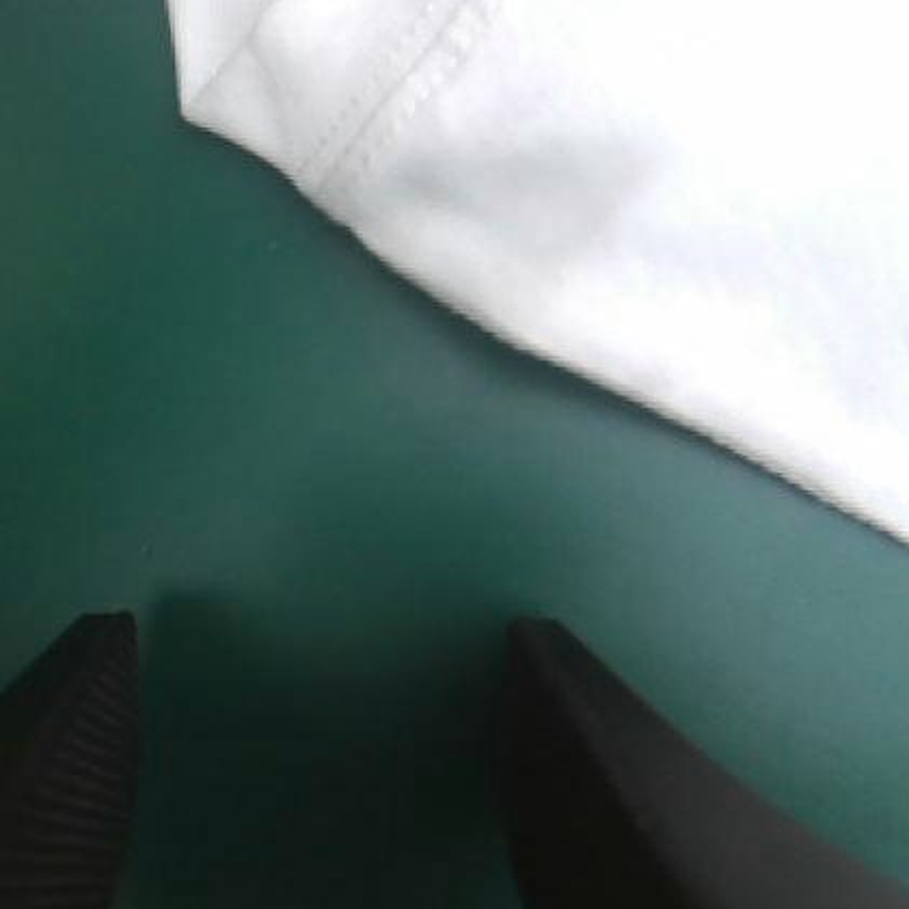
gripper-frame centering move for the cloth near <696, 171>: 3.8cm to the right, then 5.8cm up
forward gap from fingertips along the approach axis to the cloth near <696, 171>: 0.9cm
